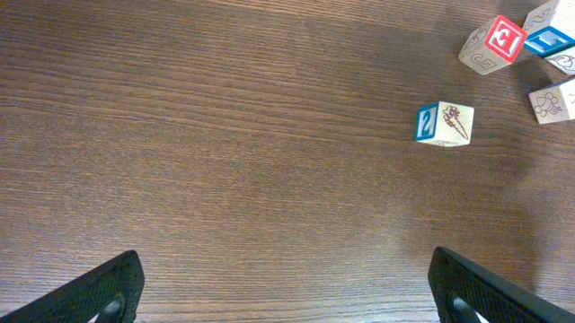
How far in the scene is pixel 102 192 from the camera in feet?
0.744

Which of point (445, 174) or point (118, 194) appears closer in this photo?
point (118, 194)

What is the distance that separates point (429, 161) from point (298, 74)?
0.138m

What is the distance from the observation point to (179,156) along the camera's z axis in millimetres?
234

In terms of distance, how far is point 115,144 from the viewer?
0.229 metres

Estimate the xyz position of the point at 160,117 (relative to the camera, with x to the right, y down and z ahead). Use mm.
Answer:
(-103, -36, 234)

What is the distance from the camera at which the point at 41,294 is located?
0.219m

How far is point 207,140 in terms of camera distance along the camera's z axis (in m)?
0.237

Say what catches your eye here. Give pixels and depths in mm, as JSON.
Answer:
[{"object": "lone cube", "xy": [444, 124], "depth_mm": 227}, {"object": "red-faced cube", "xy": [505, 38], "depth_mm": 235}]

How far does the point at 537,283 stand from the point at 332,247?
0.647 ft

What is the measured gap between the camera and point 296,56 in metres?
0.248

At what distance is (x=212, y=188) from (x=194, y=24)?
136mm

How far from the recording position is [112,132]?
0.752ft

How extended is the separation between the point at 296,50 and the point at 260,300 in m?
0.210

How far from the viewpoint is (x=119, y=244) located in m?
0.227

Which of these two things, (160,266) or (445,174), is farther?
(445,174)

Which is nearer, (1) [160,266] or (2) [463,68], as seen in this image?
(1) [160,266]

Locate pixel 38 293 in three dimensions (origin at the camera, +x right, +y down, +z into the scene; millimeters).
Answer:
(-189, 100, 219)
